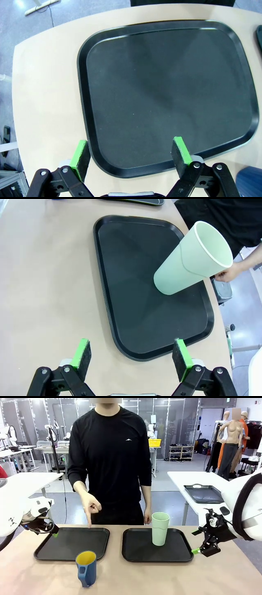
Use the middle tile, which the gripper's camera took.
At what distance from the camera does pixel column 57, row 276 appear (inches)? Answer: Its depth is about 10.4 inches.
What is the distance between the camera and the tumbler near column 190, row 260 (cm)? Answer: 20.8 centimeters or so.
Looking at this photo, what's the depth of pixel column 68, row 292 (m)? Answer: Roughly 0.263 meters.
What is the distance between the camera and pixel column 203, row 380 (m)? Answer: That's 0.083 meters.
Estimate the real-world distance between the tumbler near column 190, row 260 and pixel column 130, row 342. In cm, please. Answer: approx 17.7 centimeters
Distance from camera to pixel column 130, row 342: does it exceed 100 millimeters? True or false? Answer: true
